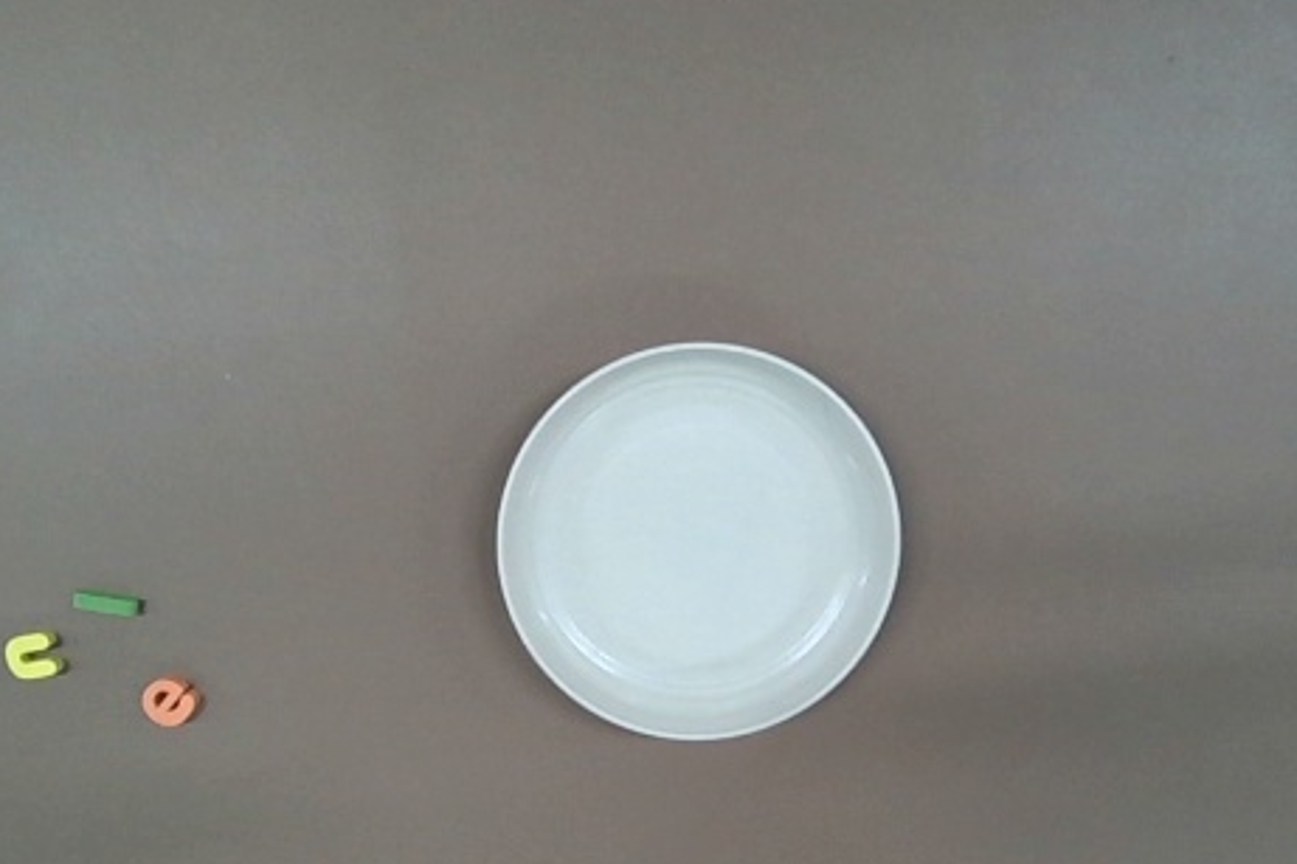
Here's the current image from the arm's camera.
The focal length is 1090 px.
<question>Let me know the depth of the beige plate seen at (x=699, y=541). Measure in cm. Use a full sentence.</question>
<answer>The distance between the lens and the beige plate seen at (x=699, y=541) is 55.4 centimetres.</answer>
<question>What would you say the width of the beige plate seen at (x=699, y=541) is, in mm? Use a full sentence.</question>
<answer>Width-wise, the beige plate seen at (x=699, y=541) comes in at 199 millimetres.</answer>
